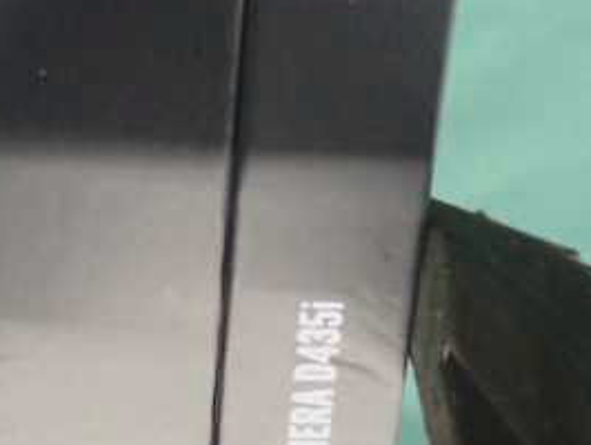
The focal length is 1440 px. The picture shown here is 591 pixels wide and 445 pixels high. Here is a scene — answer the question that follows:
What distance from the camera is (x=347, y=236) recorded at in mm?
140

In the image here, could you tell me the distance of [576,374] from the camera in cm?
10.4

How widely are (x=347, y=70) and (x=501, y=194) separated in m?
0.38

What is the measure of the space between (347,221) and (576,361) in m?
0.04

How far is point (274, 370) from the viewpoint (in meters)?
0.15

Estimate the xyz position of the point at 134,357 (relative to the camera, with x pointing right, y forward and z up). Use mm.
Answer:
(-16, 145, -14)

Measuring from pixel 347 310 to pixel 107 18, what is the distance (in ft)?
0.13

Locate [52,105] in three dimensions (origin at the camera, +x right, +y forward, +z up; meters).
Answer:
(-0.022, 0.130, 0.011)

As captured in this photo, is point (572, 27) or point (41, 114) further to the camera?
point (572, 27)

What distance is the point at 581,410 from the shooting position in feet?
0.34

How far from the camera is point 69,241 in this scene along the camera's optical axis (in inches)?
5.41

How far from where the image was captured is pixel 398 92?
13.3 centimetres

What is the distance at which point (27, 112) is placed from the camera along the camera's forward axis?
13.0 cm

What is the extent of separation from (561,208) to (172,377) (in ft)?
1.22

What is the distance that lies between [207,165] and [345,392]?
31 millimetres

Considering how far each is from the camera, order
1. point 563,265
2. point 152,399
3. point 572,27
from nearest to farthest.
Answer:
point 563,265 < point 152,399 < point 572,27

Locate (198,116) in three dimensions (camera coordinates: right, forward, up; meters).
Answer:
(-0.009, 0.132, 0.010)

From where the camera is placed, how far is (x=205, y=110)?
0.433 feet

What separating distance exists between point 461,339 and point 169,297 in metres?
0.03

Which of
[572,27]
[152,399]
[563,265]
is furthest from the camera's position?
[572,27]

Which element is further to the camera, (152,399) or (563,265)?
(152,399)

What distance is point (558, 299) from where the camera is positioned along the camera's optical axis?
0.12 meters
